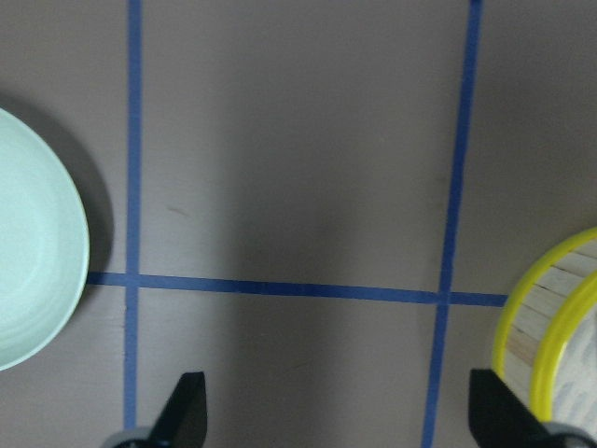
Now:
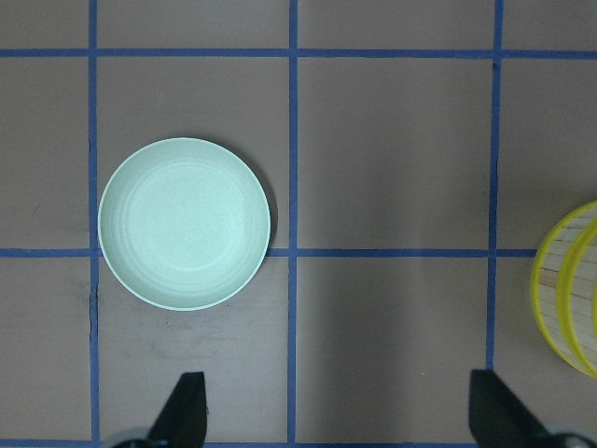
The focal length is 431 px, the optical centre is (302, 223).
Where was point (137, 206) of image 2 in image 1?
out of view
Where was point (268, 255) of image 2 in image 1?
[94, 284]
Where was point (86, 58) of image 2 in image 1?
out of view
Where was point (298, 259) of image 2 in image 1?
[141, 291]
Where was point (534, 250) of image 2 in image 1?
[503, 296]
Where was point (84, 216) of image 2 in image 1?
out of view
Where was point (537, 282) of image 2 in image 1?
[505, 346]
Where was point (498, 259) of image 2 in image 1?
[452, 306]
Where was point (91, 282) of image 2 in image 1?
out of view
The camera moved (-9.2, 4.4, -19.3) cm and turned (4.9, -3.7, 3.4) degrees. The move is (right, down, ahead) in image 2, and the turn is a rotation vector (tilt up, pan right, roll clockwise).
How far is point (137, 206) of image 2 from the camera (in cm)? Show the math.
In image 1: out of view, so can't triangulate
Depth by eye ~ 51.9 cm
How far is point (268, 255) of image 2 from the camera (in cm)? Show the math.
In image 1: (94, 284)
Lens distortion: small
Without the rotation = (94, 284) rotated by (-4.9, 3.7, -3.4) degrees = (129, 331)
Shift in x = 129 - 268 = -139 px
Pixels from centre = 129 - 302 = -173 px
Depth = (focal length * move right - pixels from centre * move ahead) / shift = (431 * (-9.2) - (-173) * (-19.3)) / (-139) = (-3965.2 - 3338.9) / (-139) = -7304.1 / (-139) = 52.5 cm
